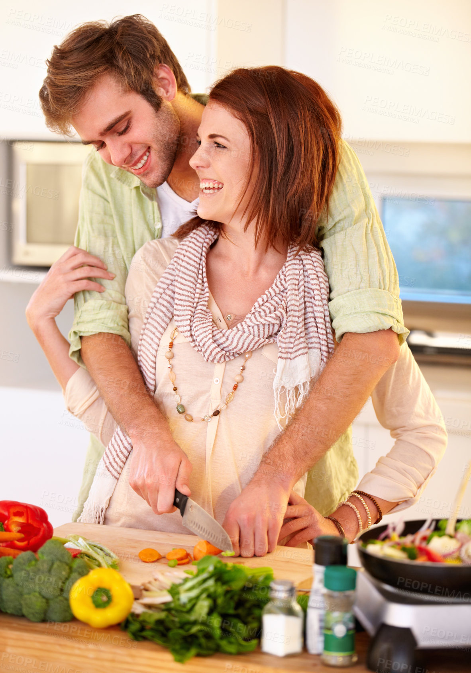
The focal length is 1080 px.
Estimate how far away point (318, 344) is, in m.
1.770
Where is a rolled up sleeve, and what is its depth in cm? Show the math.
Position in the image: (109, 251)
Opposite edges: (83, 364), (93, 153)
Size in the image = √((93 - 83)² + (364 - 153)²) = 211 px
Real size ≈ 38.0 cm
Depth = focal length × real size / size in the image = 1080 × 38.0 / 211 = 194.5 cm
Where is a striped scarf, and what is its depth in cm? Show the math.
Position in the image: (257, 330)
Opposite edges: (79, 520), (321, 264)
Size in the image = √((321 - 79)² + (520 - 264)²) = 352 px
Real size ≈ 57.4 cm
Depth = focal length × real size / size in the image = 1080 × 57.4 / 352 = 176.1 cm
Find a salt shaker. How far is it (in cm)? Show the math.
Position in the image: (282, 621)
Opposite edges: (281, 656), (282, 579)
Size in the image = √((282 - 281)² + (656 - 579)²) = 77 px
Real size ≈ 8.8 cm
Depth = focal length × real size / size in the image = 1080 × 8.8 / 77 = 123.4 cm
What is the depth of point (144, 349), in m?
1.783
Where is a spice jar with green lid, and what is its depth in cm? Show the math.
Position in the image: (340, 616)
Opposite edges: (340, 565), (340, 666)
Size in the image = 666 - 565 = 101 px
Real size ≈ 11.4 cm
Depth = focal length × real size / size in the image = 1080 × 11.4 / 101 = 121.9 cm
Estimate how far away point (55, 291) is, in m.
1.890
